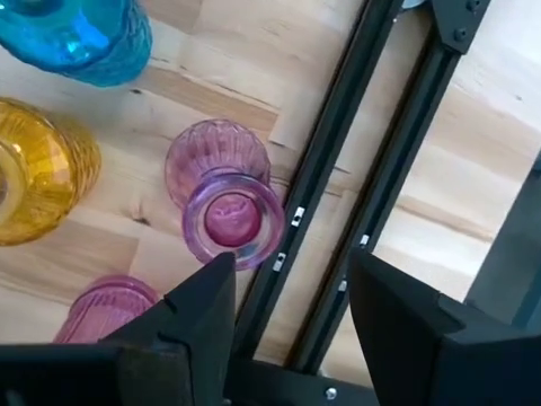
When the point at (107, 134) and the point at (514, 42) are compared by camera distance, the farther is the point at (514, 42).
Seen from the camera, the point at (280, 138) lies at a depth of 26.8 cm.
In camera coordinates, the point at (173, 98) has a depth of 24.8 cm.
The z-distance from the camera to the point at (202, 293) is 7.5 cm.
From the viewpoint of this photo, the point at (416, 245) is 30.9 cm away.
